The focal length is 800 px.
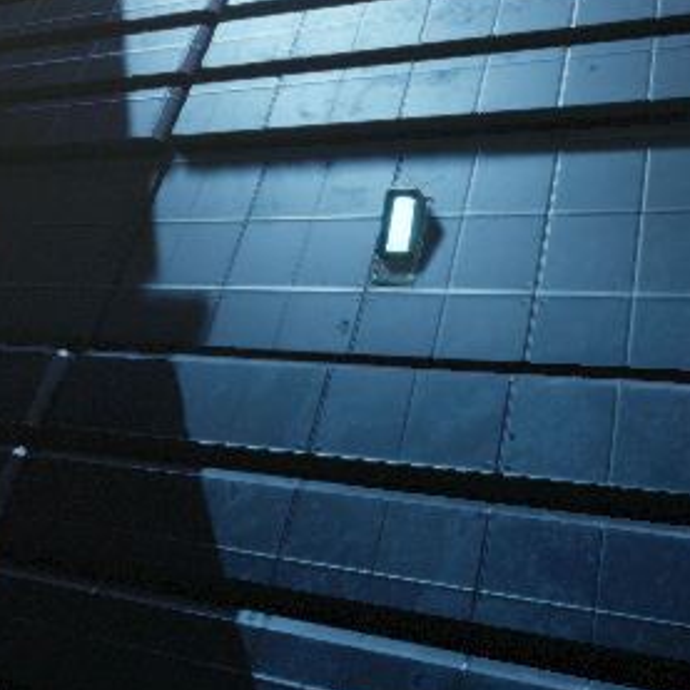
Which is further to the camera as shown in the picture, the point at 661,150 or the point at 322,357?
the point at 322,357

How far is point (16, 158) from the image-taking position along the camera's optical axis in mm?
9752

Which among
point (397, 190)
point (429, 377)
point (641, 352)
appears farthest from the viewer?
point (397, 190)

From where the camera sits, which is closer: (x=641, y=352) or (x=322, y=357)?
(x=641, y=352)

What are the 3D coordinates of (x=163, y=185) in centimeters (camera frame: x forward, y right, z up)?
(858, -186, 170)

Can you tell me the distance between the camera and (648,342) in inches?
217

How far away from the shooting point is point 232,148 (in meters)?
8.30

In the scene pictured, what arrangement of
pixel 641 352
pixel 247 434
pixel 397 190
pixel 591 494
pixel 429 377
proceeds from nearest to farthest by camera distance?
pixel 591 494 → pixel 641 352 → pixel 429 377 → pixel 247 434 → pixel 397 190

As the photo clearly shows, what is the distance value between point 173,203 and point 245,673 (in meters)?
4.70

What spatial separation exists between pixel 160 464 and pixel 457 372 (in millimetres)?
2579

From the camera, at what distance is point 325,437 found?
6.15 metres

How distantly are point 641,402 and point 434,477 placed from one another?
153cm

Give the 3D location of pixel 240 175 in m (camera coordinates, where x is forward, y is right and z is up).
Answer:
(8.14, -1.01, 1.73)

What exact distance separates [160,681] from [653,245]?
471cm

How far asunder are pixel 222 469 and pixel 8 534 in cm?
189

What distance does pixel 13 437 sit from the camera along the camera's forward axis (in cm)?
789

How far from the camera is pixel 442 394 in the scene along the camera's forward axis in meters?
5.85

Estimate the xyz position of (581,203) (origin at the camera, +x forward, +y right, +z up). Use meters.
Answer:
(6.23, 1.94, 1.16)

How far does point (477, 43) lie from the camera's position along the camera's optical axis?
286 inches

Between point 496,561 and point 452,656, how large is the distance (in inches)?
24.9

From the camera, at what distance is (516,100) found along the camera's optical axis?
6.70 m

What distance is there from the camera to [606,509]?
17.0 ft

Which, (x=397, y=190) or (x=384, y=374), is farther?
(x=397, y=190)
